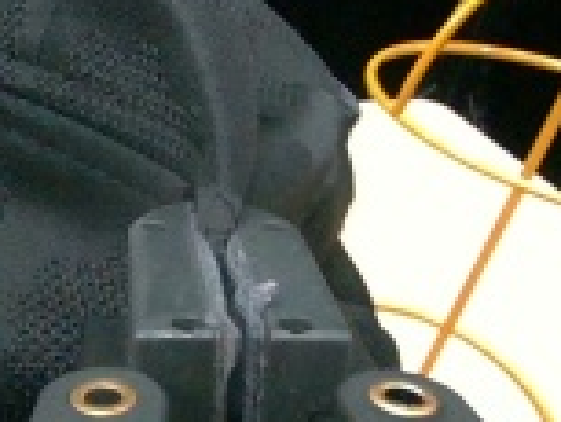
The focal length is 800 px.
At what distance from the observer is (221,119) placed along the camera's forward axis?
14.3 cm

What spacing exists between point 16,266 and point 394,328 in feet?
1.31

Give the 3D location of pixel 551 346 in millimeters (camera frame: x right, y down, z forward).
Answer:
(165, 85, 534)

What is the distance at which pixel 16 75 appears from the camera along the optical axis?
14.1cm

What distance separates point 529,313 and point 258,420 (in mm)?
505

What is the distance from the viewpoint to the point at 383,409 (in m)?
0.07

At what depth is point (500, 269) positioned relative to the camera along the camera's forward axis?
1.959 feet

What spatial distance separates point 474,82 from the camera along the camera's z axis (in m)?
1.74

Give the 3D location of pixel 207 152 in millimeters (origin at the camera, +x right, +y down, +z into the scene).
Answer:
(-13, -10, 143)

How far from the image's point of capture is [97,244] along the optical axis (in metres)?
0.14

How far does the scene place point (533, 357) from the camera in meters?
0.52

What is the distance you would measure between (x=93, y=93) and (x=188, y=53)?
0.02m

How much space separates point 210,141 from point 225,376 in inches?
2.59

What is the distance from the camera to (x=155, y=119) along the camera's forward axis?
14.3 cm

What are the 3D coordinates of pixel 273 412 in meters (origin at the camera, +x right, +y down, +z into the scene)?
(-0.001, 0.021, 0.083)

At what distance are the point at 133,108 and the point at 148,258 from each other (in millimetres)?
53

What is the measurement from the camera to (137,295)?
0.09 metres
